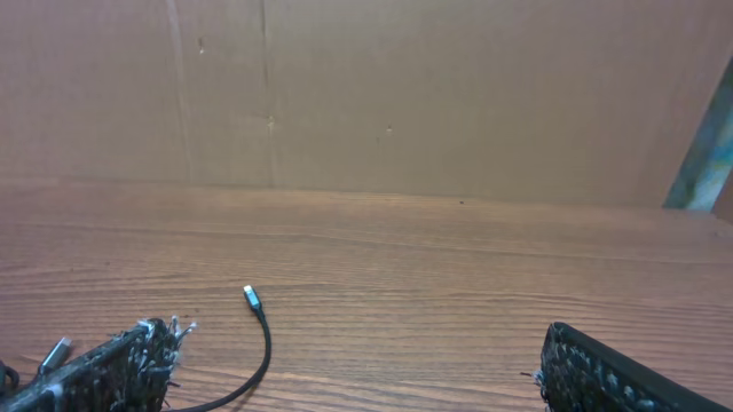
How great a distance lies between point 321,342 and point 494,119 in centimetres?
43.1

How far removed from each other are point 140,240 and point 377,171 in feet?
1.181

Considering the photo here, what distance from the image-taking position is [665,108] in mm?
557

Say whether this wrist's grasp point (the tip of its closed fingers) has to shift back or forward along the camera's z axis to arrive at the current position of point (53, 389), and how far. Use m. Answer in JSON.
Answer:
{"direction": "back", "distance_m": 0.036}

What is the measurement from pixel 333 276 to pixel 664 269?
40.5 centimetres

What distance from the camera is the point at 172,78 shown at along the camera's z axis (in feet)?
1.902

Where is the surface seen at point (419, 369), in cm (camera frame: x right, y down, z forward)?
(4.7, 13.8, 31.0)

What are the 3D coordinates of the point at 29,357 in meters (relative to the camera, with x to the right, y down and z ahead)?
(-0.279, 0.128, 0.308)

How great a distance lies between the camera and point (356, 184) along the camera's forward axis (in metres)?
0.636

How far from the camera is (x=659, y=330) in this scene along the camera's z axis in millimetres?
358

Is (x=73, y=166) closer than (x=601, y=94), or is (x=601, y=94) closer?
(x=601, y=94)

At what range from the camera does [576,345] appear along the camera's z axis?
8.2cm

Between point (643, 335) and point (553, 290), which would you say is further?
point (553, 290)

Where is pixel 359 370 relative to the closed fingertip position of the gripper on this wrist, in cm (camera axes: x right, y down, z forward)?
(-0.3, 10.3, 21.2)

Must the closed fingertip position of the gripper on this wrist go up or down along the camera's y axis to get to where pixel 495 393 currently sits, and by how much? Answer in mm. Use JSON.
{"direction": "down", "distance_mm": 114}

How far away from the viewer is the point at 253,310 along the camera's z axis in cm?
36.7

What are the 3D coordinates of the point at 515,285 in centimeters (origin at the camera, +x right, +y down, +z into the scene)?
(17.1, 9.1, 41.6)

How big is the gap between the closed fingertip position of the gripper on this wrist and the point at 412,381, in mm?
234

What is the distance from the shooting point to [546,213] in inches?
22.96

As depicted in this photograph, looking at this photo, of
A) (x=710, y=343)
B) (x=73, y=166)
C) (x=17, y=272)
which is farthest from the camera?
(x=73, y=166)

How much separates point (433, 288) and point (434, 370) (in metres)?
0.110

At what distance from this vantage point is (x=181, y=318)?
0.354 m

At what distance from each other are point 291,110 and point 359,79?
118 mm

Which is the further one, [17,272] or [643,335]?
[17,272]

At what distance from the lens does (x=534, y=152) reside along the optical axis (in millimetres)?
597

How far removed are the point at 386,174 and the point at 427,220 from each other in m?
0.119

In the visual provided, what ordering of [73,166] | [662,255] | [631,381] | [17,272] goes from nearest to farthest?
[631,381] < [17,272] < [662,255] < [73,166]
